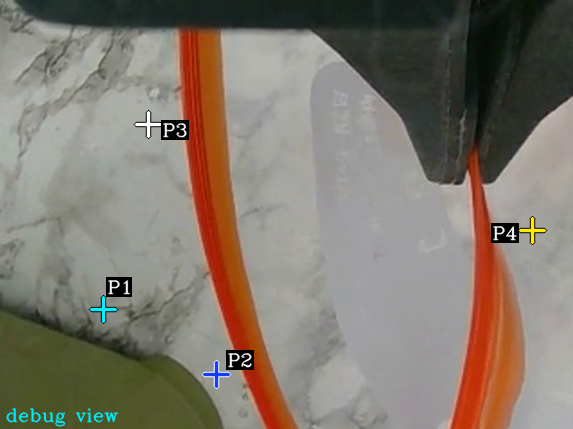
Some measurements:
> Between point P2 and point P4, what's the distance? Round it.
21 centimetres.
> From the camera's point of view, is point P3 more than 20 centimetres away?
Yep.
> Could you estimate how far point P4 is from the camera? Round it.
35 centimetres.
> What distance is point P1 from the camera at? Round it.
48 centimetres.
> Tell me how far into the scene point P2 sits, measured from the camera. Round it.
46 centimetres.
